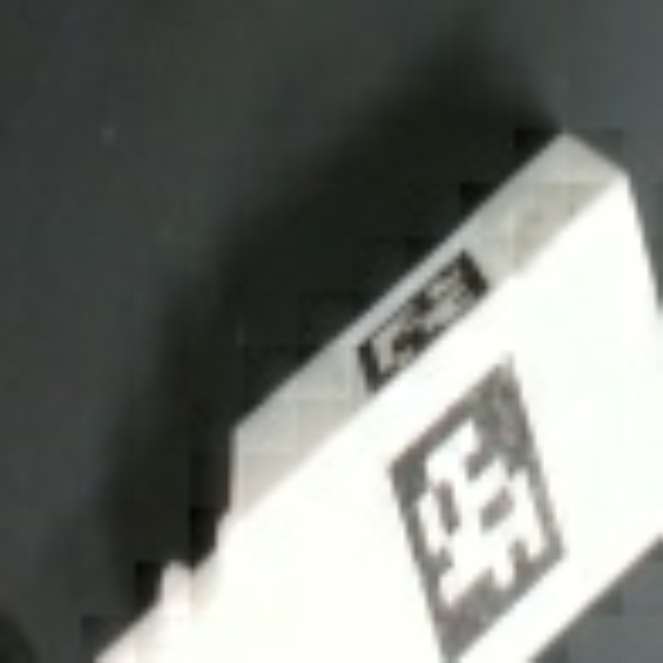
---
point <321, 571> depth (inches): 6
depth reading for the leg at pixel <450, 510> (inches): 6
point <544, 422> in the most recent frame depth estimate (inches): 6
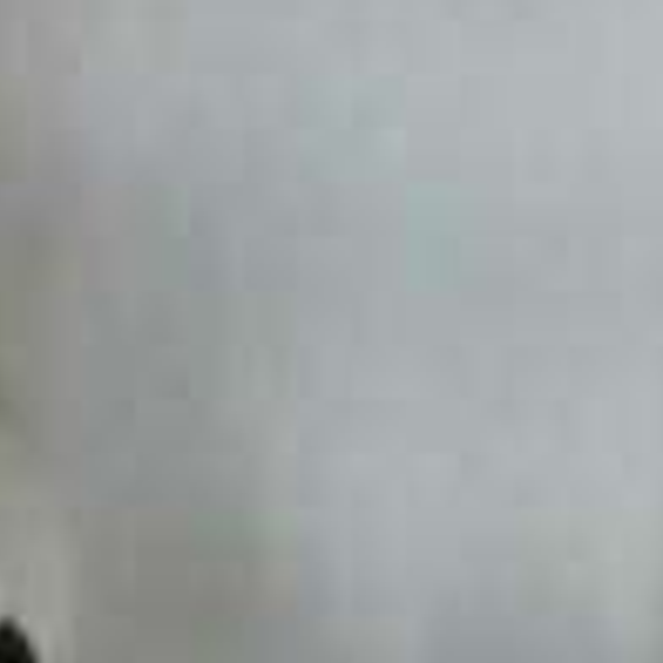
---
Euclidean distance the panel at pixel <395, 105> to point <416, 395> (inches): 1
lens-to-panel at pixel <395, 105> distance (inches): 7
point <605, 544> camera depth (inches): 7
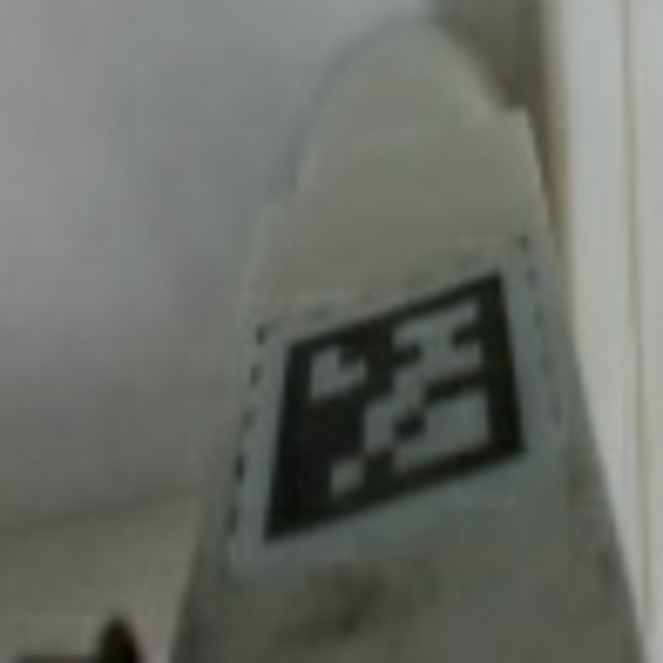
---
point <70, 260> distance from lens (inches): 6
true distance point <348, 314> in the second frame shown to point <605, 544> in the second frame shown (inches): 2
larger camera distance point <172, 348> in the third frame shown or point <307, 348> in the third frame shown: point <172, 348> in the third frame shown
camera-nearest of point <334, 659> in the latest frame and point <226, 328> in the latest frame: point <334, 659> in the latest frame
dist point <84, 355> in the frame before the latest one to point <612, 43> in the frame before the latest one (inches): 4
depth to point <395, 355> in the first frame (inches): 6
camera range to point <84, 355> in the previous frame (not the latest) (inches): 7
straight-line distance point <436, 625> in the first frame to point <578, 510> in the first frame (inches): 1
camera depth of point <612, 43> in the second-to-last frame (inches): 7
